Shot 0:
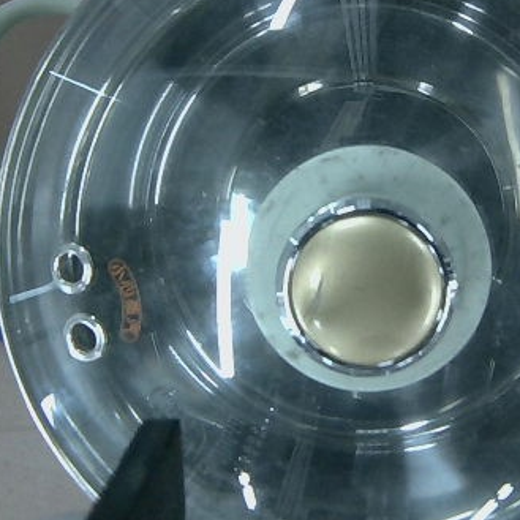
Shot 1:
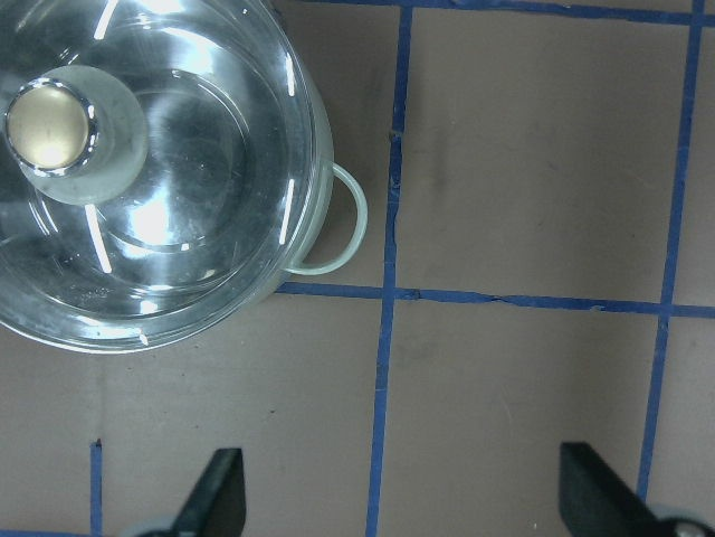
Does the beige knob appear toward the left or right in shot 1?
Left
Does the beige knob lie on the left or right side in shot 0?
Right
